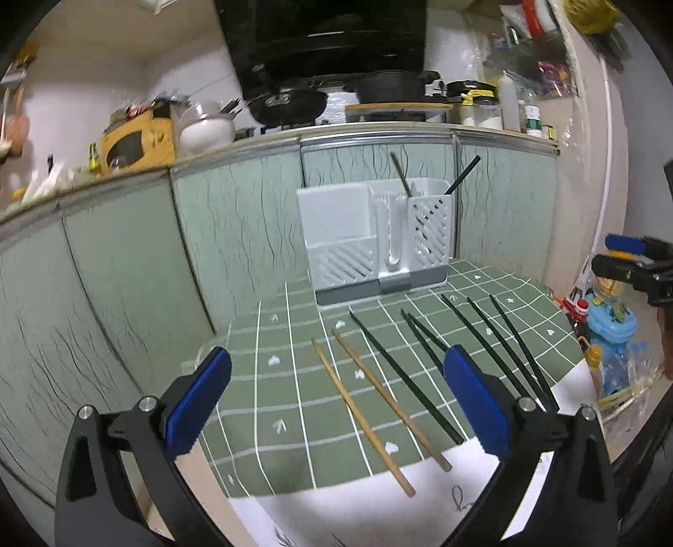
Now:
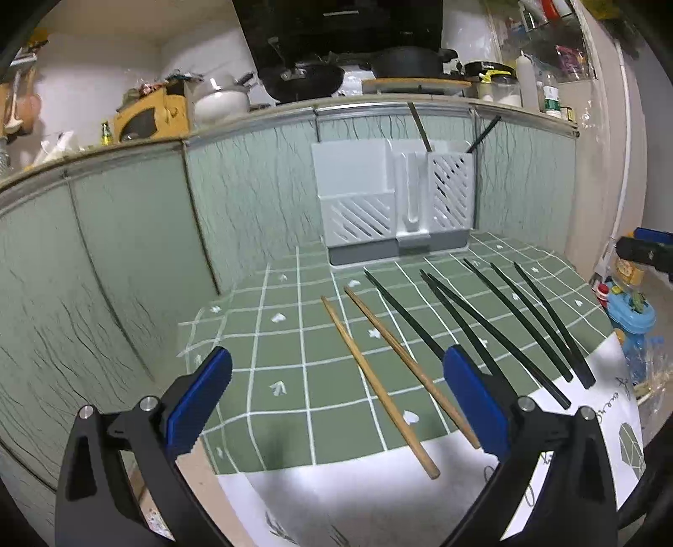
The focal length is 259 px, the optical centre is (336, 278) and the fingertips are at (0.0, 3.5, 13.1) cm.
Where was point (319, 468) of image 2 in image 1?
[319, 490]
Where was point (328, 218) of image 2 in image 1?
[315, 263]
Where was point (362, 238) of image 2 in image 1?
[347, 281]
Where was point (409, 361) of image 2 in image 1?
[390, 399]
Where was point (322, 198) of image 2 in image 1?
[309, 245]
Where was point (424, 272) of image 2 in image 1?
[404, 312]
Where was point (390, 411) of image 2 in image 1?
[374, 443]
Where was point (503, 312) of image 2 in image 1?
[476, 348]
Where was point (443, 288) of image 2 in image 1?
[421, 327]
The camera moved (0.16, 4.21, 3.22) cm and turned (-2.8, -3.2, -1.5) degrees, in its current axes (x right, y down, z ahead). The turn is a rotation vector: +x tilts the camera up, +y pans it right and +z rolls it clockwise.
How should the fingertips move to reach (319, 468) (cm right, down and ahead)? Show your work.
In image 1: (319, 490)
Lens distortion: too large to triangulate
Depth ~ 13.7 cm
Right of the camera ~ -1.1 cm
Down from the camera ~ 12.4 cm
From the fingertips = (right, down, depth) - fingertips = (-1.1, 12.4, 13.7) - (0.0, 3.5, 13.1) = (-1.1, 8.9, 0.6) cm
If I closed now, would that point be between the fingertips? no
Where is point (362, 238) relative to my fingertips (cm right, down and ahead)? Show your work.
In image 1: (347, 281)
Lens distortion: small
With the camera's turn undone = (347, 281) rotated by (2.8, 3.2, 1.5) degrees = (362, 269)
Disparity in y = 269 - 238 = 31 px
Pixels from centre = 269 - 278 = -9 px
Depth = (focal length * move down - pixels from centre * move ahead) / disparity = (259 * 4.21 - (-9) * 3.22) / 31 = (1090.39 - (-28.98)) / 31 = 1119.37 / 31 = 36.1 cm
Right of the camera = (x - centre x) * depth / focal length = (362 - 336) * 36.1 / 259 = 3.6 cm
Down from the camera = (y - centre y) * depth / focal length = (238 - 278) * 36.1 / 259 = -5.6 cm
From the fingertips = (right, down, depth) - fingertips = (3.6, -5.6, 36.1) - (0.0, 3.5, 13.1) = (3.6, -9.1, 23.0) cm
If I closed now, would that point be between the fingertips? no
